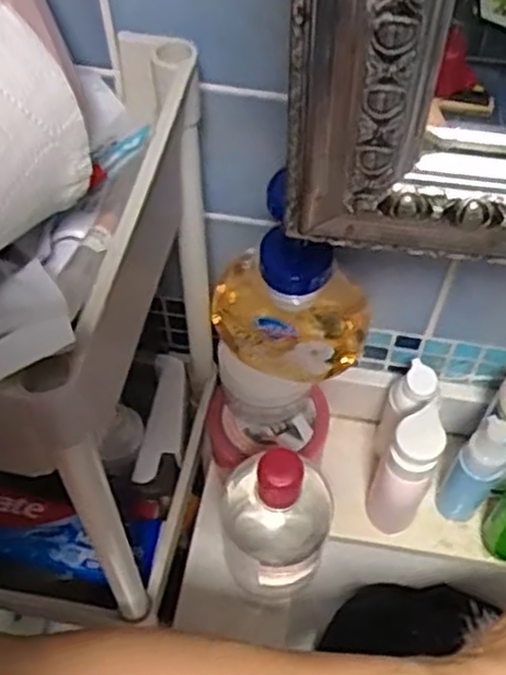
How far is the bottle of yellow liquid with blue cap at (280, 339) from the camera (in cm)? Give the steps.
Edges: (279, 225), (279, 445)
True size ≈ 14.4 cm
Size in the image = 445 - 225 = 220 px
Focal length ≈ 760 px
Depth = focal length * true size / size in the image = 760 * 14.4 / 220 = 49.7 cm
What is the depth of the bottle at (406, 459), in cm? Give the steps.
Edges: (438, 407), (376, 528)
True size ≈ 9.6 cm
Size in the image = sqrt((438 - 376)^2 + (528 - 407)^2) = 136 px
Depth = focal length * true size / size in the image = 760 * 9.6 / 136 = 53.6 cm
